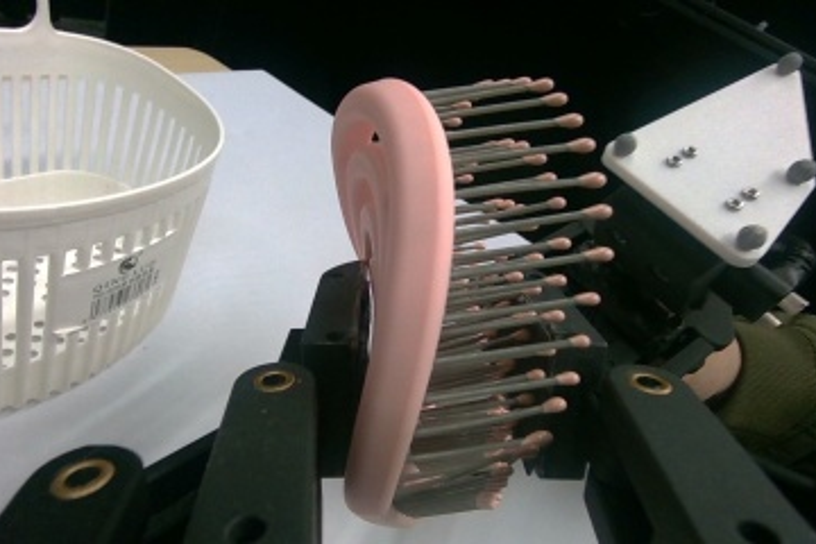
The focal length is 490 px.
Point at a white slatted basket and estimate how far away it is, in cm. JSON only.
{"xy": [64, 141], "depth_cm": 24.8}
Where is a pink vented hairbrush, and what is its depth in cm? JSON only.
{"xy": [436, 221], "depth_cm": 6.5}
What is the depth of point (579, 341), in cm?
7.8
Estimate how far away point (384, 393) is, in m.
0.07
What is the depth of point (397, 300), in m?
0.07
